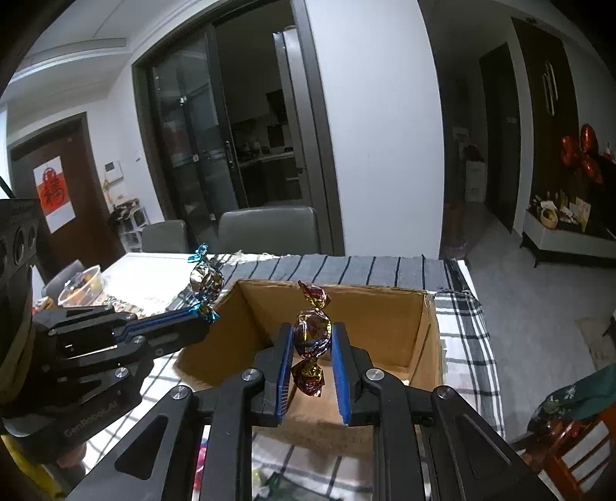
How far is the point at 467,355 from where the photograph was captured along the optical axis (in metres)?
0.292

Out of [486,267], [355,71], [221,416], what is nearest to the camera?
[221,416]

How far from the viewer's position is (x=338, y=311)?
0.269 metres

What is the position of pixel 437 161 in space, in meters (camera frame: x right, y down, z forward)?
(0.648, -0.533, 1.013)

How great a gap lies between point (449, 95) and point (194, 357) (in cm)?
369.4

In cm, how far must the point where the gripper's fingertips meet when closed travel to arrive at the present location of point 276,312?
18.3

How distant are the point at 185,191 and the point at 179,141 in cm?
44.0

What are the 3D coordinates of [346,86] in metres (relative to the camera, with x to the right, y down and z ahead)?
(0.175, -0.897, 0.933)

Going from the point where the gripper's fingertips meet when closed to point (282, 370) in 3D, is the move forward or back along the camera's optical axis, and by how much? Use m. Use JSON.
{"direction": "back", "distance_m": 0.047}

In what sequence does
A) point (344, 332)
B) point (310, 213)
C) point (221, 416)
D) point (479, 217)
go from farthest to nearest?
point (479, 217) → point (310, 213) → point (344, 332) → point (221, 416)

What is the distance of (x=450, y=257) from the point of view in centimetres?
145.3

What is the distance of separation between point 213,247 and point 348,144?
4.747 feet

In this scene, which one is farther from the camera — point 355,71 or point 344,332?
point 355,71

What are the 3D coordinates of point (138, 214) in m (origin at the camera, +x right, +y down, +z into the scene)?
(-1.640, -0.480, 1.776)

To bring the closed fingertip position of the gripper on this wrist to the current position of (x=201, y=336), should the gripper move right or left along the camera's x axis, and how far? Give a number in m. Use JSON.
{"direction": "left", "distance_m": 0.070}

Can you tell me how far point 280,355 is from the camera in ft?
0.301

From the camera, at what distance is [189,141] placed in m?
1.451

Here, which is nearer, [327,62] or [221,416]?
[221,416]

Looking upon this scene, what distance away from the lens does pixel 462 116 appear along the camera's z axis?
227.0cm

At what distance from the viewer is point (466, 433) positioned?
0.046 meters

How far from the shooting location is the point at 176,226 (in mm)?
816

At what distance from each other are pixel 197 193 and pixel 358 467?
1971mm

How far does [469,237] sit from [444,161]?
4.201 ft

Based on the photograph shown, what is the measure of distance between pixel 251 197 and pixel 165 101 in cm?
208.8

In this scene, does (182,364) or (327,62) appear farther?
(327,62)

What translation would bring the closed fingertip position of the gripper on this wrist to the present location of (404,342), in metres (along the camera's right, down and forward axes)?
(0.114, 0.058, 0.139)

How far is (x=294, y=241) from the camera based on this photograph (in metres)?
0.680
